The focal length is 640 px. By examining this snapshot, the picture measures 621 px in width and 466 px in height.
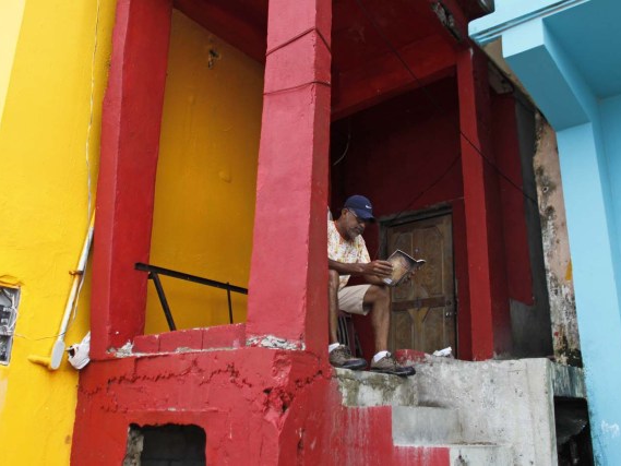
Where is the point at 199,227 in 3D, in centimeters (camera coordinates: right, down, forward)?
(-95, -5, 542)

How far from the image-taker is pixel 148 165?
4.62 m

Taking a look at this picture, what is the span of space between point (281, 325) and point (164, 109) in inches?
113

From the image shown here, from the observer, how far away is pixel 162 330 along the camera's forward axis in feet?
15.9

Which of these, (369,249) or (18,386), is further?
(369,249)

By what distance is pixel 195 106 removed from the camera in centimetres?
567

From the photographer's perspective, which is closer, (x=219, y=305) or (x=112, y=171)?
(x=112, y=171)

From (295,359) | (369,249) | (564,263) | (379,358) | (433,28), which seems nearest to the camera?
(295,359)

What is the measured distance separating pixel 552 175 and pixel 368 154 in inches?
104

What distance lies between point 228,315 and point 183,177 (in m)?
1.24

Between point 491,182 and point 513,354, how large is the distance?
1.43 metres

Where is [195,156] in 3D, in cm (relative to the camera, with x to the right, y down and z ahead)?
(-100, -66, 556)

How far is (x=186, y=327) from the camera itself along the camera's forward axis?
5026 mm

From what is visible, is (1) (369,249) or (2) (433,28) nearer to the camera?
(2) (433,28)

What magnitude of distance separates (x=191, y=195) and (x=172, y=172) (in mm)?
254

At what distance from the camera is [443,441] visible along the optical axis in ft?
11.5

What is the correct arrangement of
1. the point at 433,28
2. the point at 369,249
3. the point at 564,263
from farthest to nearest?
1. the point at 369,249
2. the point at 433,28
3. the point at 564,263

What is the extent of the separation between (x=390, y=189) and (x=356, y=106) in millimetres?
1017

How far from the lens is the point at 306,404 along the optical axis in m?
3.07

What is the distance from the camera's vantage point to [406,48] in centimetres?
610

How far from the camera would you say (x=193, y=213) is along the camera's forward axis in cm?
540

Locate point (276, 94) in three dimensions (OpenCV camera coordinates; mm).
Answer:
(-191, -783, 3616)

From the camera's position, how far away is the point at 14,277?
408cm
